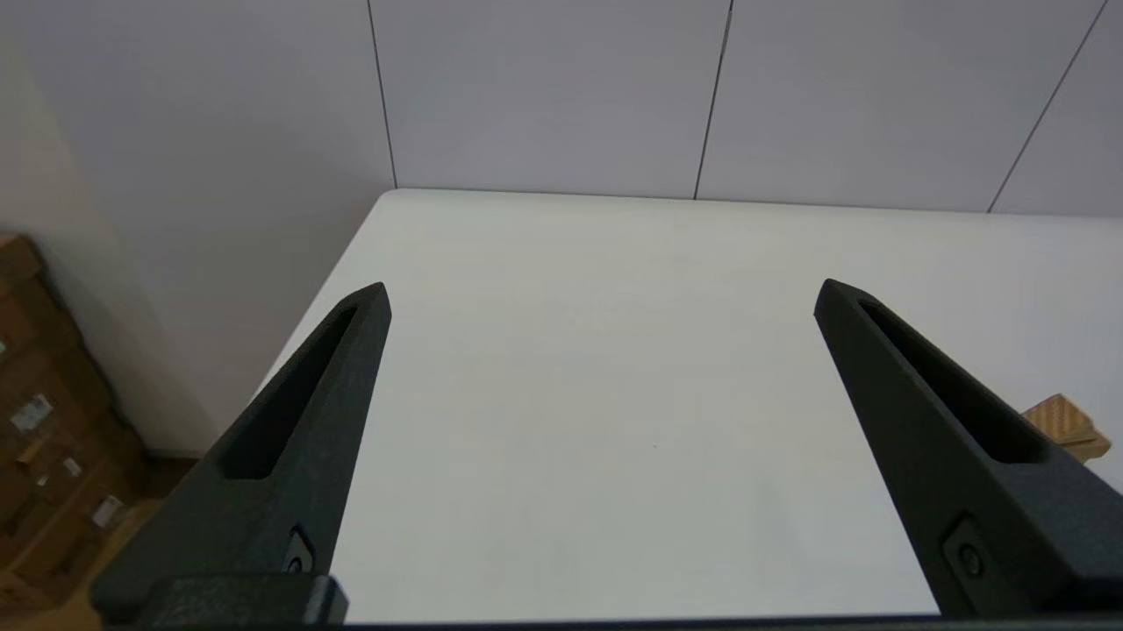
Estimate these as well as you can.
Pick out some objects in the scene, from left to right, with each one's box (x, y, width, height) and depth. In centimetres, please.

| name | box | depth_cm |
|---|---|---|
| brown cardboard box | [0, 234, 41, 61] | 86.4 |
| brown cardboard box | [0, 279, 62, 84] | 88.5 |
| brown cardboard box | [0, 349, 111, 113] | 97.1 |
| brown cardboard box | [0, 463, 135, 150] | 97.3 |
| brown cardboard box | [0, 318, 80, 147] | 89.6 |
| wooden block | [1023, 393, 88, 70] | 39.4 |

